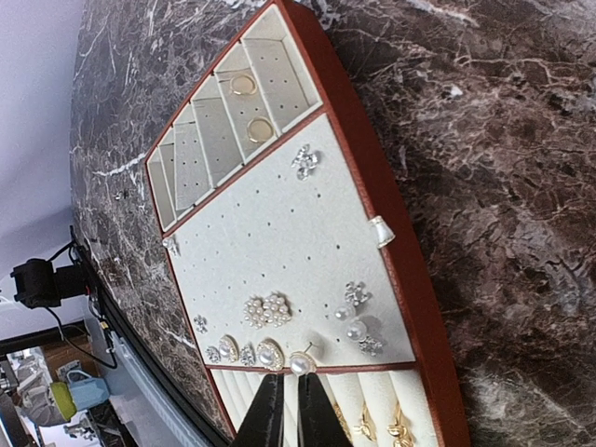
I'm curious how wide the jewelry at pixel (270,354) is. Report lengths in inches.
Answer: 0.6 inches
